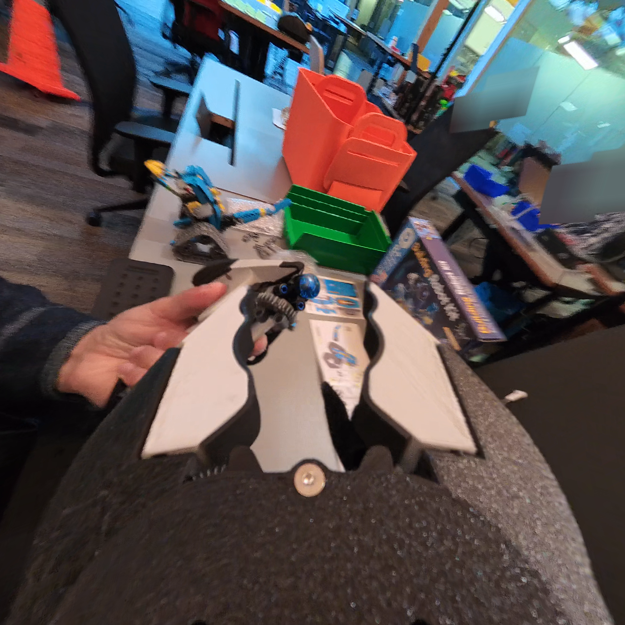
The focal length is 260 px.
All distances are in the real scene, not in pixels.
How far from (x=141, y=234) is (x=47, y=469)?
1.419ft

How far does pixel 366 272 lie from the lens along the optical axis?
0.784 meters

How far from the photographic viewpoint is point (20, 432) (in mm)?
317

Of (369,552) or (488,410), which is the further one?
(488,410)

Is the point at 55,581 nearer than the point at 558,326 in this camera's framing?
Yes

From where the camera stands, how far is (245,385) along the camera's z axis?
0.249 ft

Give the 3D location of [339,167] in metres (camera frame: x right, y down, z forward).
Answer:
(0.073, -0.395, 0.717)

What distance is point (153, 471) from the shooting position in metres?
0.057

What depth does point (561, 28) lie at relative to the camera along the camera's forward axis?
3550 millimetres

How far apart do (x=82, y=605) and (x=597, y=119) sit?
508.0 centimetres

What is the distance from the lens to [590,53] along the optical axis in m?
3.242

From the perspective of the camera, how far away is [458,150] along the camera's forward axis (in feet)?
3.716

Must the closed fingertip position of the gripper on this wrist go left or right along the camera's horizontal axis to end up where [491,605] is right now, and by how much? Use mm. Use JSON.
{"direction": "right", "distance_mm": 26}

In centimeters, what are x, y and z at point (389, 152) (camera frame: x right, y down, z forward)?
(21.1, -44.0, 72.1)

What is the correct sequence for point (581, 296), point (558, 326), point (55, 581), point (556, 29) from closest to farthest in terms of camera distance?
point (55, 581) < point (558, 326) < point (581, 296) < point (556, 29)

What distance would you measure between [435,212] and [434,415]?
3.897 meters

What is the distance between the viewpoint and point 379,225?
80.2 cm

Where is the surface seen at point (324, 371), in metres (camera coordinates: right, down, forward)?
(0.023, 0.117, 0.520)

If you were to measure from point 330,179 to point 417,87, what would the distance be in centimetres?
277.6

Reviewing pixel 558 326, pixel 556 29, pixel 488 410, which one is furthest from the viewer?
pixel 556 29

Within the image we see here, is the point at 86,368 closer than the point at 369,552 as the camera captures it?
No

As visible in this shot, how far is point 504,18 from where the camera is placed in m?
4.187

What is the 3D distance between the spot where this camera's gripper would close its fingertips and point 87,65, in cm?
118.7

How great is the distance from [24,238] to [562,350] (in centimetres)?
184.3

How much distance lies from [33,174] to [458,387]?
208.7cm

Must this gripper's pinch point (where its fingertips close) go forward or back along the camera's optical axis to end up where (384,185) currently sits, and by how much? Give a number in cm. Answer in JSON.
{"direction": "forward", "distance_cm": 65.8}

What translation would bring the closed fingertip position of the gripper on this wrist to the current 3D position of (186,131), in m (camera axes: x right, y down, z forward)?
(-0.415, -0.583, 0.713)
